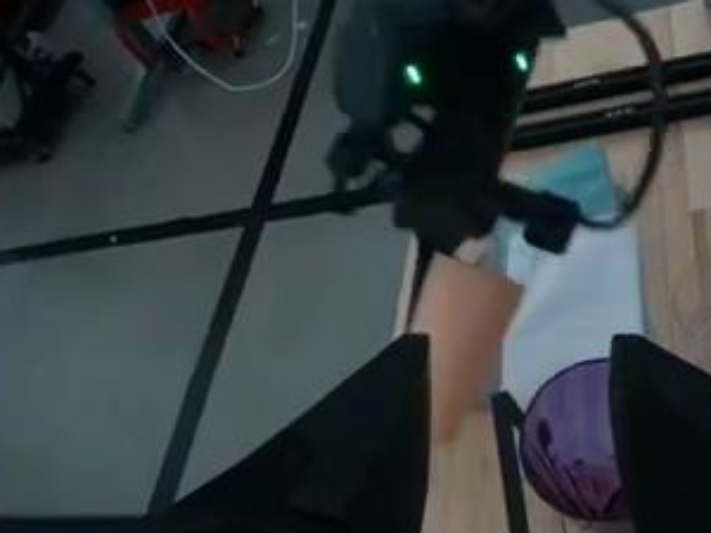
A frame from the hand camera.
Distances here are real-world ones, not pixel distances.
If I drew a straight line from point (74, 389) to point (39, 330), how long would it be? 1.1 ft
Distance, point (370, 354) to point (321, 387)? 0.5 ft
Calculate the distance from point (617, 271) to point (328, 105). 6.8 ft
